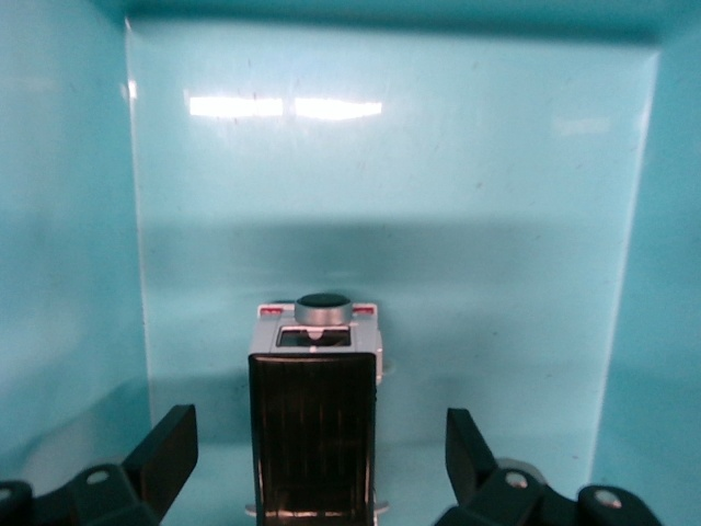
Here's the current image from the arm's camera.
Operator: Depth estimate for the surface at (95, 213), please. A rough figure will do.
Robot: ~151 mm
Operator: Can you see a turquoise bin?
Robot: yep
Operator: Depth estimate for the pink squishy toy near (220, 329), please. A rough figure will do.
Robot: I don't see the pink squishy toy anywhere in the frame.
